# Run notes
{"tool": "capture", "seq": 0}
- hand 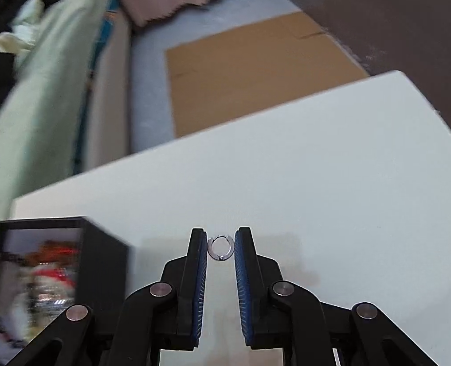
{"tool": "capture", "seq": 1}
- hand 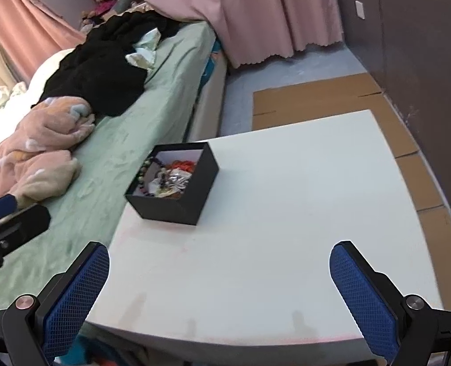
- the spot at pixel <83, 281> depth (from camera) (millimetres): 86
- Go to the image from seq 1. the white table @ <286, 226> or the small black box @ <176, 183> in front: white table
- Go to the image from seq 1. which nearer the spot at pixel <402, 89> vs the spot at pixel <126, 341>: spot at pixel <126, 341>
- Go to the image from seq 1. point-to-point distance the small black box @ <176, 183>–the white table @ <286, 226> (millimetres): 179
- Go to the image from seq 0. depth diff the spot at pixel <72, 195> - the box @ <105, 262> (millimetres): 76
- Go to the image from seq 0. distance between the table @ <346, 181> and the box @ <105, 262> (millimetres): 176
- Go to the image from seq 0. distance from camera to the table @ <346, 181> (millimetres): 183
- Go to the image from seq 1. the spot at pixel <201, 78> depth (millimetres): 1077
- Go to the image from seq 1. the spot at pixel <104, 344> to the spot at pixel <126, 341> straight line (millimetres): 46
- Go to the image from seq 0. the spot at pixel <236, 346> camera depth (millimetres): 150
